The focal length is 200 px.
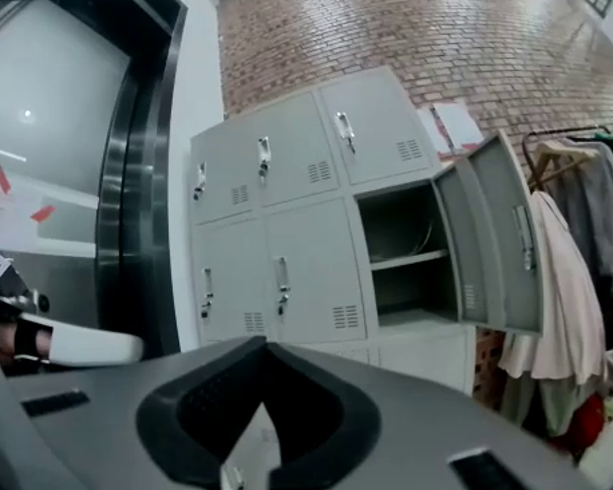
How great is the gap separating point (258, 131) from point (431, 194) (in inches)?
24.67

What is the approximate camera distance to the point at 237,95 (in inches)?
46.89

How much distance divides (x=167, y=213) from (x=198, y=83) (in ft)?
3.44

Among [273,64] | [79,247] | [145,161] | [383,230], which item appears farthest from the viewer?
[273,64]

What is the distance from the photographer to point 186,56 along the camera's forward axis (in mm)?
877

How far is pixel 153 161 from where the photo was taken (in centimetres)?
55.4

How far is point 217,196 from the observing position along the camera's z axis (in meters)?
0.68

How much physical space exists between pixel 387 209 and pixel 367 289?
0.43m

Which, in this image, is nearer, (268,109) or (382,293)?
(268,109)

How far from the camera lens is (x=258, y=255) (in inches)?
24.83

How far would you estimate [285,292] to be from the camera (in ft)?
1.99

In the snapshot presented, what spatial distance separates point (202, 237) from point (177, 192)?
0.25 meters

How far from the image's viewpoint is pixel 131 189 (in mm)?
565

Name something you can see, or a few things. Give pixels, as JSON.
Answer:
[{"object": "open door", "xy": [499, 232]}]

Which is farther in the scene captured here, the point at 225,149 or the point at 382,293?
the point at 382,293

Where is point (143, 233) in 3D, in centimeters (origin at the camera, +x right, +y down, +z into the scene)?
(-53.3, -3.2, 53.2)

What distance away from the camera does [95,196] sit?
0.47m

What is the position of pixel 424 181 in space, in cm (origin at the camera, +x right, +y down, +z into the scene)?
(35.7, -18.1, 56.1)
